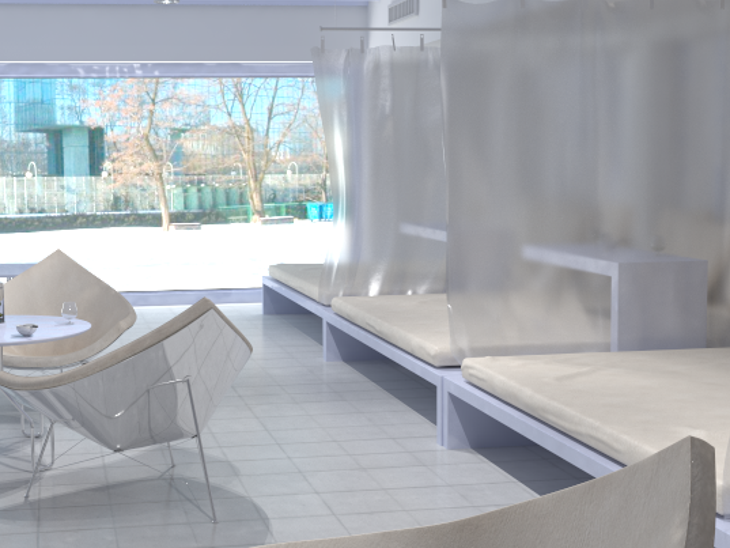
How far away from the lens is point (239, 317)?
30.1ft

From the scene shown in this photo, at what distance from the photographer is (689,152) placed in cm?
531

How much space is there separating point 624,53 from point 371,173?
235 centimetres

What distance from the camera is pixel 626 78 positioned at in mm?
5172

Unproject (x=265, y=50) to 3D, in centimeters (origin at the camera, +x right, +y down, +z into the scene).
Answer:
(-81, -182, 981)

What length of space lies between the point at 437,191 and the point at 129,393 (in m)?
3.67

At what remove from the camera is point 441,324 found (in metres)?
5.91

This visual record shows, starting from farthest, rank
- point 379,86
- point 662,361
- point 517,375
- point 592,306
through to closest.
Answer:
point 379,86, point 592,306, point 662,361, point 517,375

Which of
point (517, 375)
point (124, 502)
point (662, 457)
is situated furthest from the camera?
point (517, 375)

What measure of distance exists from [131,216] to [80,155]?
75 cm

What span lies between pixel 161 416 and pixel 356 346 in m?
3.18

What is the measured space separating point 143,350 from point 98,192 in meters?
7.67

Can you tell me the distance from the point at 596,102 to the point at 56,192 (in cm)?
716

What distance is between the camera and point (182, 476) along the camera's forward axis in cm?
461

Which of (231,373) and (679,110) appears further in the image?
(679,110)

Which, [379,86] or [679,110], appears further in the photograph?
[379,86]

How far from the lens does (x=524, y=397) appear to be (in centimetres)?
431

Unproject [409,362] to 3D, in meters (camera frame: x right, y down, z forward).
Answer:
(0.20, 0.40, 5.54)

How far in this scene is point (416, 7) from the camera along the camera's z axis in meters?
8.65

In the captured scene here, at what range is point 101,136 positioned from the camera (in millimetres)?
11254

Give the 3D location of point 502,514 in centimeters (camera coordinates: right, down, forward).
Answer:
(26, 46, 234)

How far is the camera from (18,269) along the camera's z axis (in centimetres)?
738

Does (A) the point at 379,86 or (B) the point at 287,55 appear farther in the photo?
(B) the point at 287,55
